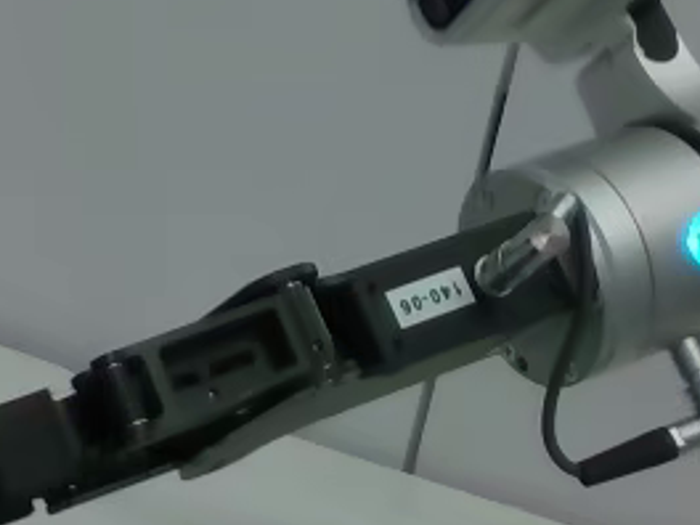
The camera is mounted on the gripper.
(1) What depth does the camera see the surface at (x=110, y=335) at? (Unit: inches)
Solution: That's 36.5 inches.
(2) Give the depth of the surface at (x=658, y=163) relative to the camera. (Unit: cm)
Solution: Depth: 46.6 centimeters.
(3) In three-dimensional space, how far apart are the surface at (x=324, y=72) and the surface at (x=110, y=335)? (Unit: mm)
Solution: ~199 millimeters
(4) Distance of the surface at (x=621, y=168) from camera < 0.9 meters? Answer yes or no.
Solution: yes
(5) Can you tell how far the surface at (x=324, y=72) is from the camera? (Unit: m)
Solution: I'd say 0.870 meters.
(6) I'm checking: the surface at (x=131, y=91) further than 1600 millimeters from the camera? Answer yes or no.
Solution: no
